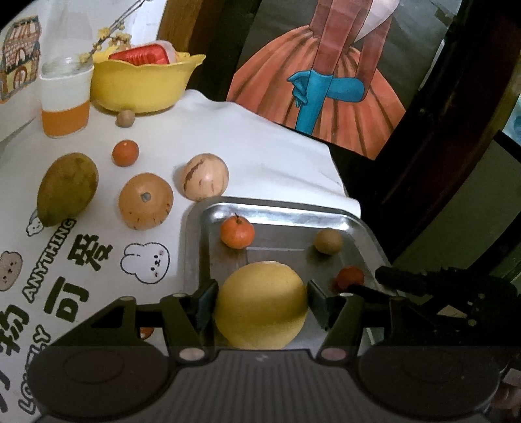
1. After turning the printed photo 360 degrees, which side of the greenish mango-like fruit located at (67, 189) is the round tan fruit located at (146, 201) on, left or right?
right
2. To pan the camera from the greenish mango-like fruit located at (67, 189) toward the pale striped fruit located at (204, 176), which way should it turn, left or right?
right
3. After rotating the image 180 degrees, would the large yellow fruit located at (260, 304) be shown higher than the round tan fruit located at (146, 201)?
yes
4. To hold on to the yellow bowl located at (140, 86) for as long as possible while panning, which way should the camera go, right or left?
left
5. Suppose someone insists the greenish mango-like fruit located at (67, 189) is not farther from the camera than the small brown-green fruit located at (328, 241). Are they right or wrong?
right
6. If this image were projected onto a thin translucent screen, which side of the round tan fruit located at (146, 201) would the small brown-green fruit located at (328, 241) seem to be on, right or left, to someone standing behind the screen?
left
